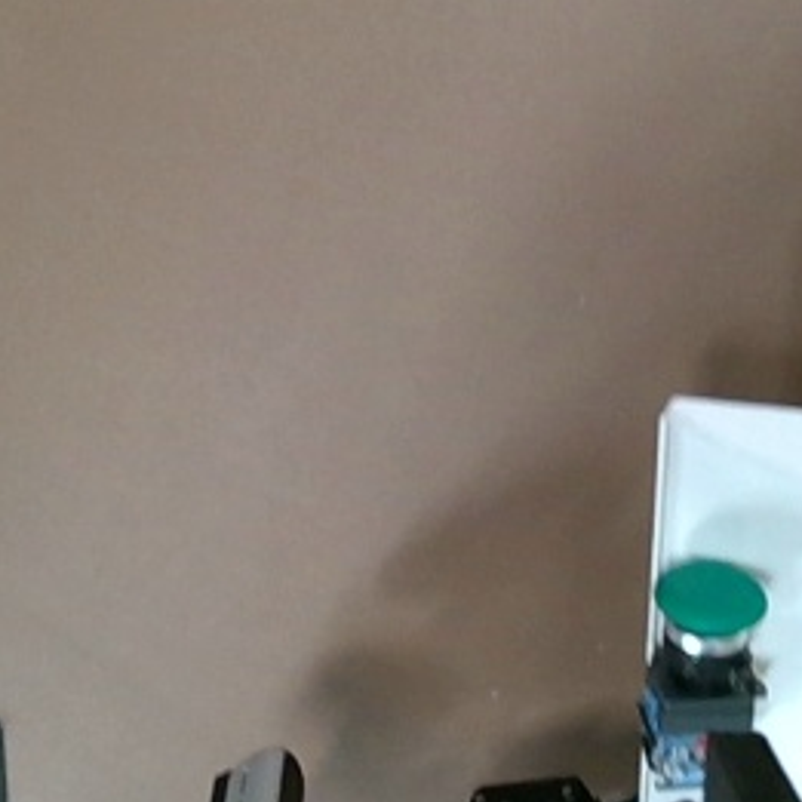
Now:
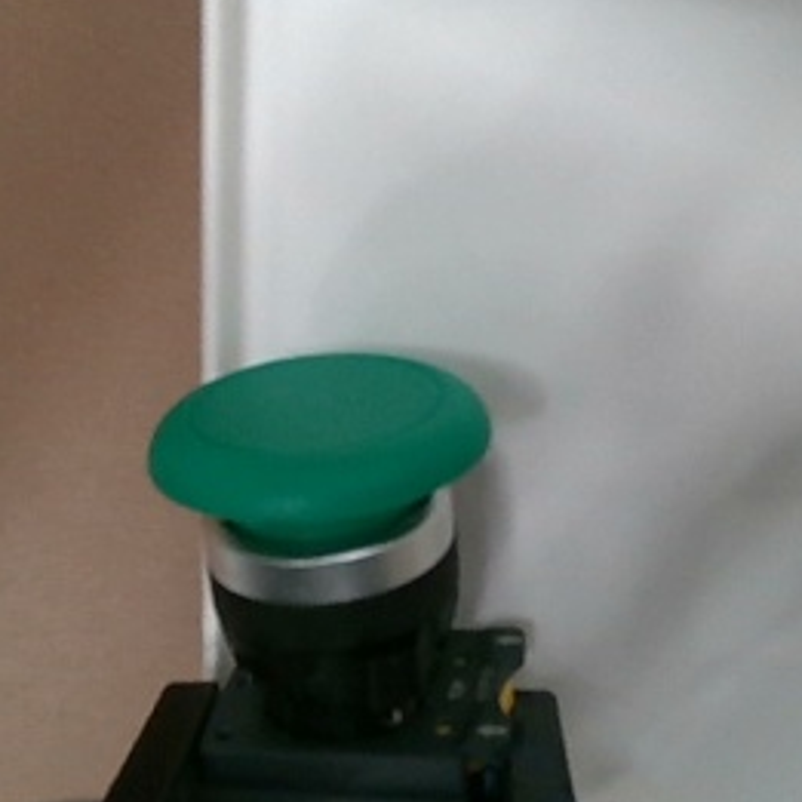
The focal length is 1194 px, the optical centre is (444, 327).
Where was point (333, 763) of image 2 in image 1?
[705, 698]
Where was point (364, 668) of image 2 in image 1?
[714, 668]
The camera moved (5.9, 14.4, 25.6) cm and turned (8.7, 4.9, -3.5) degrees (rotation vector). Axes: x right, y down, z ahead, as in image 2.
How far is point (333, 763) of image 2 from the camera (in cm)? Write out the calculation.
In image 1: (705, 698)
Lens distortion: small
Corrected for the turn = (705, 698) rotated by (-8.7, -4.9, 3.5) degrees = (583, 914)
Parallax in x = 583 − 333 = 250 px
Pixels from centre = 583 − 444 = 139 px
Depth = (focal length × move right − pixels from centre × move ahead) ÷ parallax = (1194 × 5.9 − 139 × 25.6) ÷ 250 = (7044.6 − 3558.4) ÷ 250 = 3486.2 ÷ 250 = 13.9 cm
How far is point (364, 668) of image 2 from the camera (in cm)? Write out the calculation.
In image 1: (714, 668)
Lens distortion: small
Corrected for the turn = (714, 668) rotated by (-8.7, -4.9, 3.5) degrees = (593, 881)
Parallax in x = 593 − 364 = 229 px
Pixels from centre = 593 − 444 = 149 px
Depth = (focal length × move right − pixels from centre × move ahead) ÷ parallax = (1194 × 5.9 − 149 × 25.6) ÷ 229 = (7044.6 − 3814.4) ÷ 229 = 3230.2 ÷ 229 = 14.1 cm
